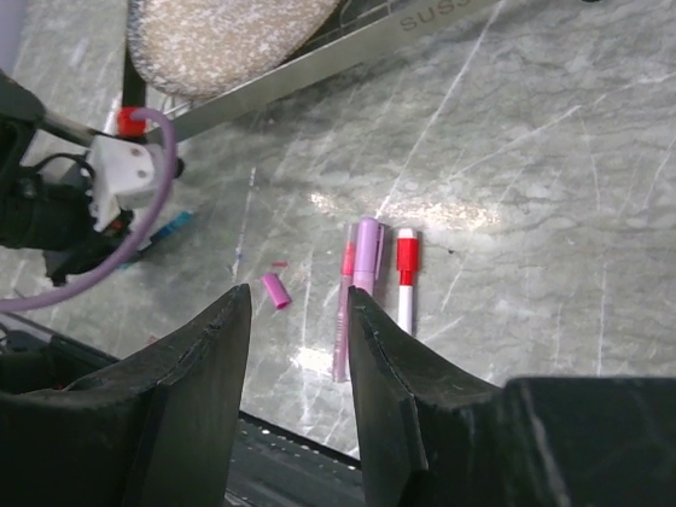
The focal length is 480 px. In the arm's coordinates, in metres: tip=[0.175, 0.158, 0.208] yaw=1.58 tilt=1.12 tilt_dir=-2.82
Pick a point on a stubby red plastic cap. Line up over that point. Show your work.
Stubby red plastic cap: pixel (128, 128)
Spot straight below the gripper: (470, 306)
Error right in the picture ≈ -0.213 m
Error up in the picture ≈ 0.132 m
Picture right, in the arm's axes = (cos(yaw), sin(yaw)) = (cos(1.58), sin(1.58)) = (-0.009, 1.000)
Picture up, in the arm's axes = (-sin(yaw), cos(yaw)) = (-1.000, -0.009)
Move = error right · picture right + error up · picture up = -0.213 · (-0.009, 1.000) + 0.132 · (-1.000, -0.009) = (-0.130, -0.214) m
Goal = tip + move = (0.175, 0.158) + (-0.130, -0.214) = (0.045, -0.056) m
Distance to move = √((-0.130)² + (-0.214)²) = 0.250 m
Lined up before moving (within 0.02 m)? 0.250 ≥ 0.02, so no
